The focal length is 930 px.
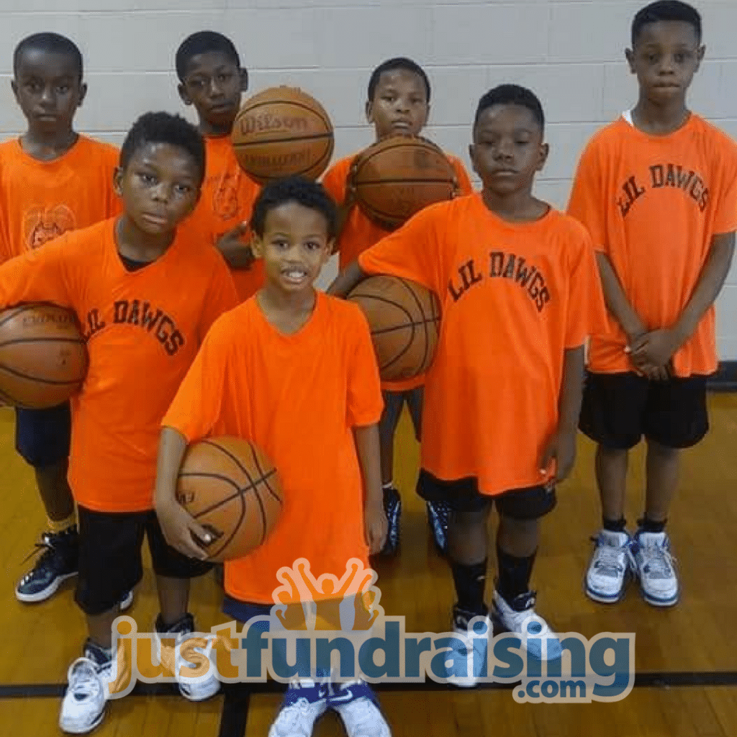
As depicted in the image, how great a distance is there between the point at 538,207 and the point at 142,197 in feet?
2.88

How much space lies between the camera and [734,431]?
12.6 feet

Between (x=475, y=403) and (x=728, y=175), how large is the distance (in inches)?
38.4

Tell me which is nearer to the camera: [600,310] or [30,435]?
[600,310]

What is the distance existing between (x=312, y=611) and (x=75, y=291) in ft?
2.91

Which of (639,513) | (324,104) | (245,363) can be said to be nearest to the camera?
(245,363)

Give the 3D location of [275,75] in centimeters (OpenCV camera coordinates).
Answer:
(-39, -123, 391)

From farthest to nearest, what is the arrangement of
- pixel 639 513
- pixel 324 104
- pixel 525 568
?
pixel 324 104 → pixel 639 513 → pixel 525 568

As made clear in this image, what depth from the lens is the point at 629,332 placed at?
8.22 ft

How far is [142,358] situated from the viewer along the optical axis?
6.69ft

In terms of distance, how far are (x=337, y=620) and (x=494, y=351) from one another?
72 cm

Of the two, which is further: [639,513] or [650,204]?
[639,513]

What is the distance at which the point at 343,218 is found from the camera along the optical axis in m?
2.50

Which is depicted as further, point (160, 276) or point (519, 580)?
point (519, 580)

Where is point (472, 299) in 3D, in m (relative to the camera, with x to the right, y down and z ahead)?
(0.24, -0.16, 2.10)

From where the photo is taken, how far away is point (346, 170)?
8.50 ft

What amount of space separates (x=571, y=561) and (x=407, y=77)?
1.55 meters

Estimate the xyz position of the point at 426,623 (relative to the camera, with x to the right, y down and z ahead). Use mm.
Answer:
(162, 715, 2604)

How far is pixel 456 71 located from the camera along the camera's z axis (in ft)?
12.9

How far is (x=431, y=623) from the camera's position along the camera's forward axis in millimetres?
2602

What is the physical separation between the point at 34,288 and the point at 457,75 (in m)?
2.45

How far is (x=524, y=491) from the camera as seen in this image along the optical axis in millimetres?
2229

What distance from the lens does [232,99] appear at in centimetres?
255
